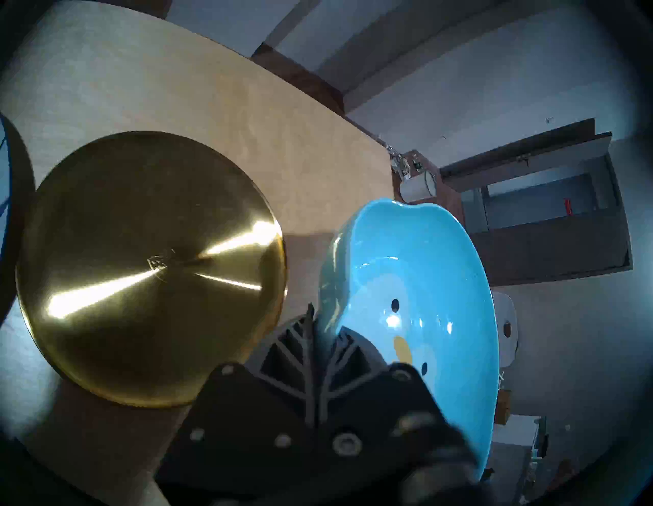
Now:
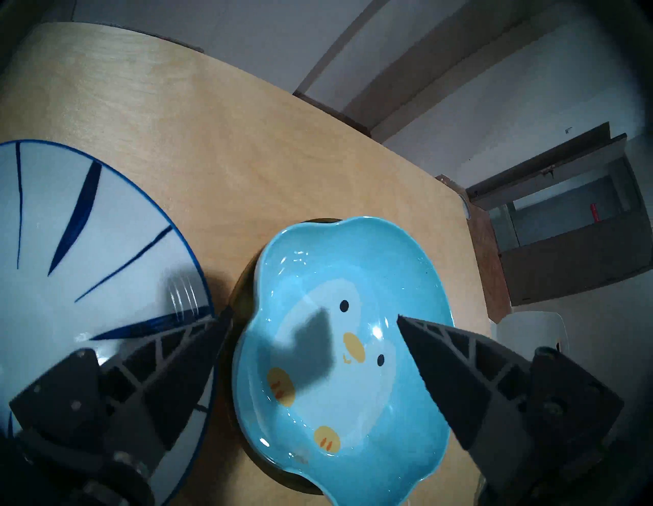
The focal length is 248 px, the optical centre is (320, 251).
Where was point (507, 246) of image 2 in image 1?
[476, 228]
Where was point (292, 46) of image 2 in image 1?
out of view
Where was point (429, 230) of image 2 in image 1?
[331, 176]
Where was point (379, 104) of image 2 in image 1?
[354, 67]
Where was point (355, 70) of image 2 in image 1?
[330, 28]
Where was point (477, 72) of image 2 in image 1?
[456, 44]
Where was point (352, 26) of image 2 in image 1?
out of view
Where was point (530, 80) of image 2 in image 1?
[512, 60]
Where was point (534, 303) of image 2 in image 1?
[496, 286]
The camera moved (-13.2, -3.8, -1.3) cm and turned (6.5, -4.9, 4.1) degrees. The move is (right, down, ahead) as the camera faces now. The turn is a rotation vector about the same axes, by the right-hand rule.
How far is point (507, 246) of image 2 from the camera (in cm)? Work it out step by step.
Same point in image 1: (476, 228)
Lens distortion: too large to triangulate
Estimated depth ≈ 402.4 cm
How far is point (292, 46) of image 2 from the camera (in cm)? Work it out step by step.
Same point in image 1: out of view, so can't triangulate
Estimated depth ≈ 105.8 cm
